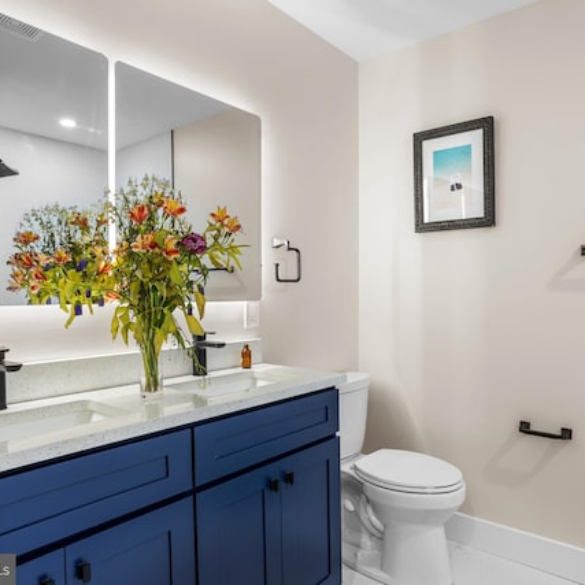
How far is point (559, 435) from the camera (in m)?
2.111
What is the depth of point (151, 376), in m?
1.502
